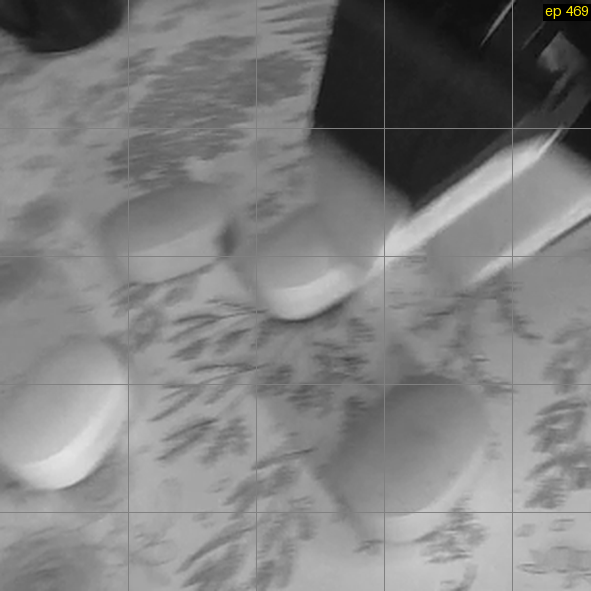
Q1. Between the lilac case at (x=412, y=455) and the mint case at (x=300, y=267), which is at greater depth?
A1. mint case

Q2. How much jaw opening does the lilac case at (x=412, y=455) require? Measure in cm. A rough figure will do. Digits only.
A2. 6

